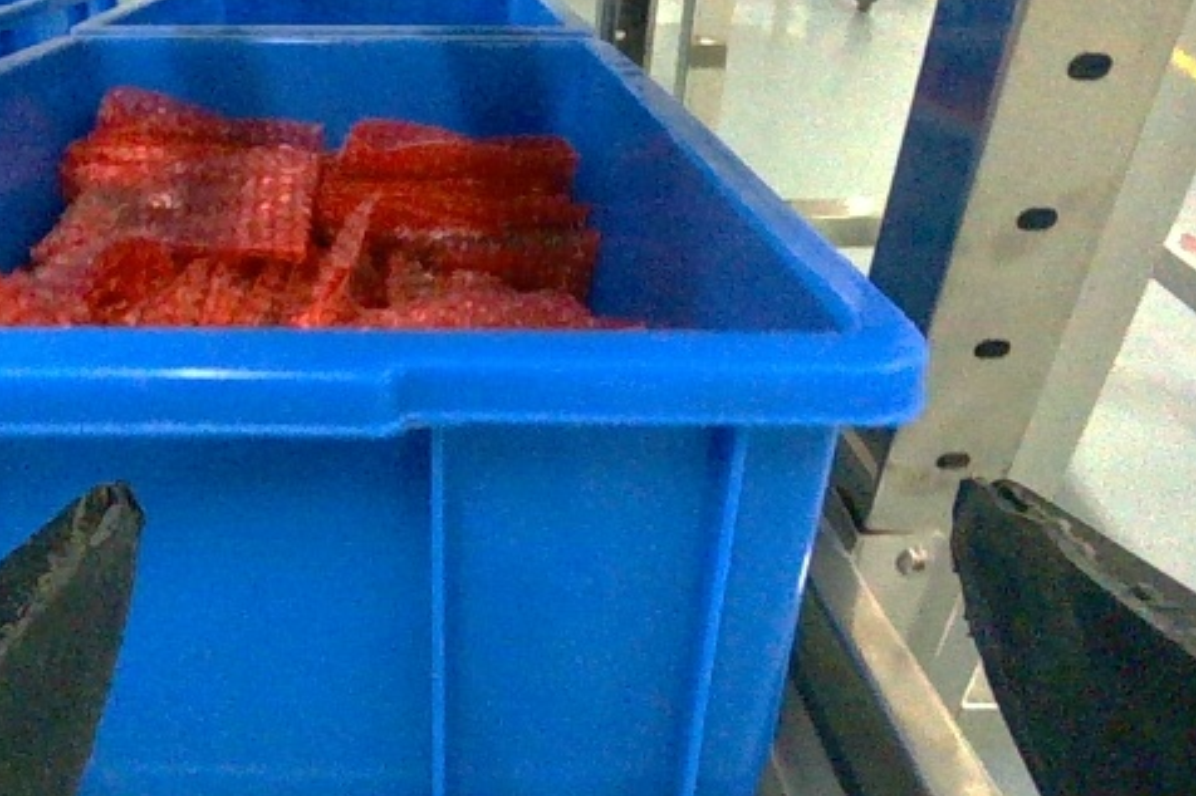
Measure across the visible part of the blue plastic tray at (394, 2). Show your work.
Actual span ~ 34.0 cm
Endpoints: (134, 2), (559, 2)
Apparent span = 559 - 134 = 425 px
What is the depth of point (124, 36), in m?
0.626
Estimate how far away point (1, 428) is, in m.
0.200
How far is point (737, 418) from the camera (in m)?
0.208
